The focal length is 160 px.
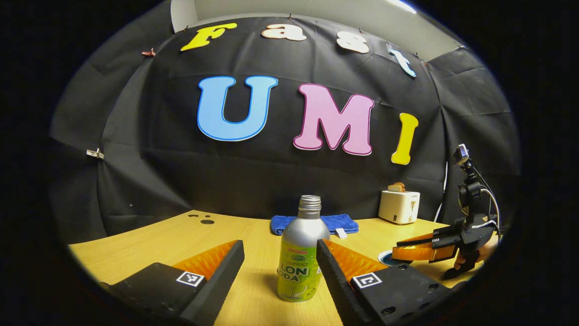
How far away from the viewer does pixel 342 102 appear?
24.58 inches

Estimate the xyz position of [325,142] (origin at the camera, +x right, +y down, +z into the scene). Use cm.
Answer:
(14.6, -9.3, 62.9)

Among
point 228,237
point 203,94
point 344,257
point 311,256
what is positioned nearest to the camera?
point 344,257

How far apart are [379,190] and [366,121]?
15.00 inches

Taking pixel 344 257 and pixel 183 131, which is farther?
pixel 183 131

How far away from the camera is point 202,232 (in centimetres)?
41.7

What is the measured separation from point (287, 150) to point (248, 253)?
42.8 cm

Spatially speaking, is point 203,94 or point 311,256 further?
point 203,94

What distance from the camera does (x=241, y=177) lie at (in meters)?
0.601

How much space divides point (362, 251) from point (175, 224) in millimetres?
619

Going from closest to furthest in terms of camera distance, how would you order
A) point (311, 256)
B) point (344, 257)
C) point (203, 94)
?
point (344, 257), point (311, 256), point (203, 94)

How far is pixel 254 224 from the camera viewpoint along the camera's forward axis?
55.2 centimetres

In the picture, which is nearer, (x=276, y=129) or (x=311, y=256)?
(x=311, y=256)

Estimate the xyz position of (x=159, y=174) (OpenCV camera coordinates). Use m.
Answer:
(-0.603, 0.053, 0.562)

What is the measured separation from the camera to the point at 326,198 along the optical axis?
64.7cm

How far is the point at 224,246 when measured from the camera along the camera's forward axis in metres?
0.114

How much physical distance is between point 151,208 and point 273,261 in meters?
0.654

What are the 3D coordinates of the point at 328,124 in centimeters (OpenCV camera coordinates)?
(15.6, -17.5, 61.4)

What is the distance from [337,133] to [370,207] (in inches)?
17.78

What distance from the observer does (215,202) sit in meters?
0.599

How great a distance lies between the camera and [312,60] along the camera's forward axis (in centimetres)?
60.6

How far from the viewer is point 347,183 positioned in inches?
25.91

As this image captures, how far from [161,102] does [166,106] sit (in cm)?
5.1
